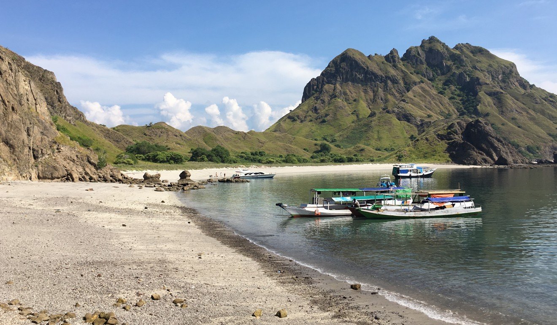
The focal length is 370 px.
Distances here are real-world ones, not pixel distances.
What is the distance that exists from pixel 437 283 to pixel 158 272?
44.6 feet

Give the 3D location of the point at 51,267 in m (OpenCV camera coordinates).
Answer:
(-9.84, 4.54, 15.87)

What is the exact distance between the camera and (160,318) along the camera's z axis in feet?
38.0

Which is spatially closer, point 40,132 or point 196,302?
point 196,302

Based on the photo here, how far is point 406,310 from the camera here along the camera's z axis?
14492mm

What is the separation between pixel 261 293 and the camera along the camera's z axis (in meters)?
15.1

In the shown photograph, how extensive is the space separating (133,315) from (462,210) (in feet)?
137

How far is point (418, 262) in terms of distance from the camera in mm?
22359

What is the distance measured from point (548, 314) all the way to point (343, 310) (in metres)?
8.47

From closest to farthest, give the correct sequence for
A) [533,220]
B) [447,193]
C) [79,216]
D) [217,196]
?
[79,216]
[533,220]
[447,193]
[217,196]

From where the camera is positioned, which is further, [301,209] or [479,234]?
[301,209]

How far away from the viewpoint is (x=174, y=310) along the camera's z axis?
40.6ft

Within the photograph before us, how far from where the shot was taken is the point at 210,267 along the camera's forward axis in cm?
1867

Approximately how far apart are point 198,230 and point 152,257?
10562 millimetres

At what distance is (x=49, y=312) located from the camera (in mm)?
11141

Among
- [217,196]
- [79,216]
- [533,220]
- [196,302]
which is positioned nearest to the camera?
[196,302]

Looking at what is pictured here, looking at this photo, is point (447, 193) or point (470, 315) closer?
point (470, 315)

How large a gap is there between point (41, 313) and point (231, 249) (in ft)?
45.6

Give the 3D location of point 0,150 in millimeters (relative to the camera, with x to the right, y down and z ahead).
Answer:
(-36841, -1648, 48500)

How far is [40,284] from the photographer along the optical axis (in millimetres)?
13609

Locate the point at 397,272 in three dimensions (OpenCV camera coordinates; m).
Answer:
(6.59, 6.08, 20.33)

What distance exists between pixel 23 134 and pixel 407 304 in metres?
56.3

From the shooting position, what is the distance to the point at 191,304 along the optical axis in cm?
1302
